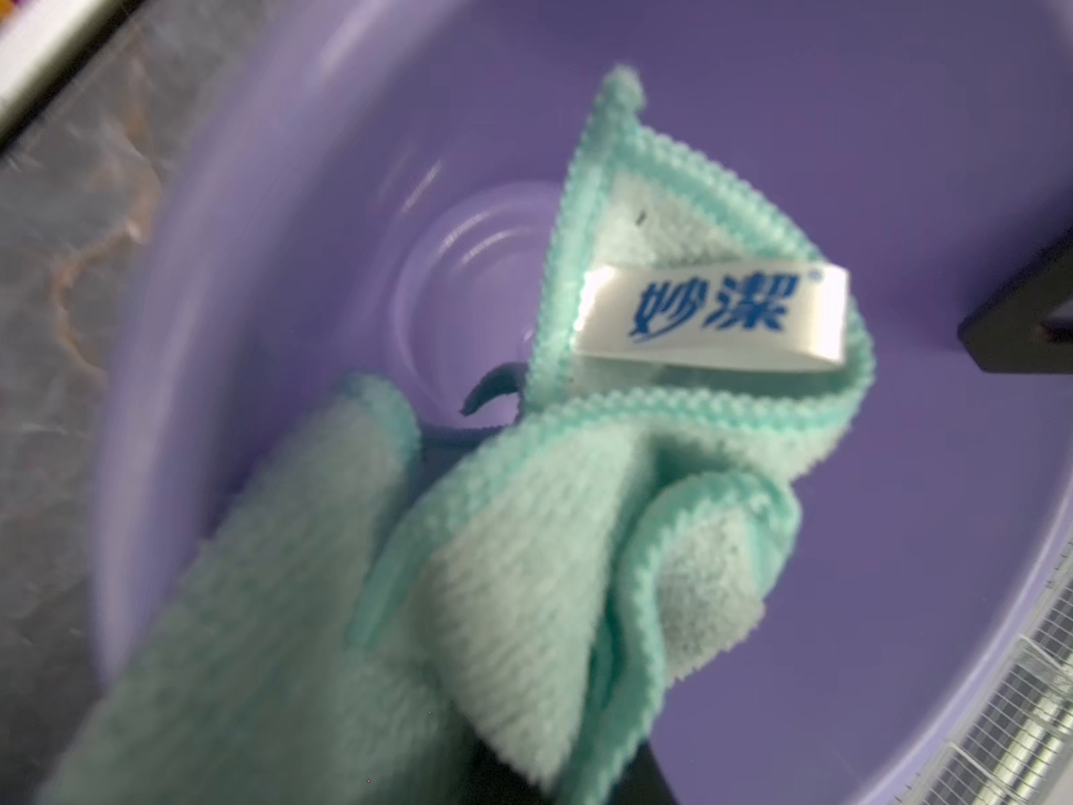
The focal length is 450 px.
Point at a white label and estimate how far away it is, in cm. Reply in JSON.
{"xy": [753, 314], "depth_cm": 5.7}
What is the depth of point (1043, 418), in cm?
11.4
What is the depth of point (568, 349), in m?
0.064
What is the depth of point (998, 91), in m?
0.076
